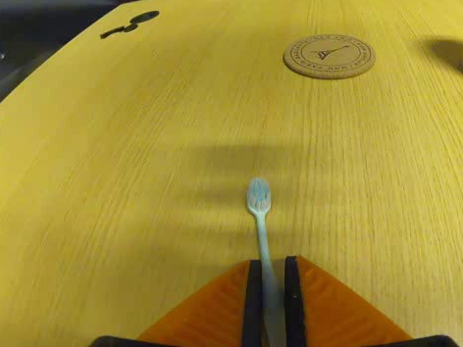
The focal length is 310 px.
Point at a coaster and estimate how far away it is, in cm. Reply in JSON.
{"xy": [329, 56], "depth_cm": 29.2}
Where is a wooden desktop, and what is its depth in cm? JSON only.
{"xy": [119, 167], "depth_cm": 21.5}
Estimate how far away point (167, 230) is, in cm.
16.9
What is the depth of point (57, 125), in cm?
26.5
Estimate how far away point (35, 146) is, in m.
0.243
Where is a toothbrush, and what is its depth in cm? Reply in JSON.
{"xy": [261, 206], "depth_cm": 17.4}
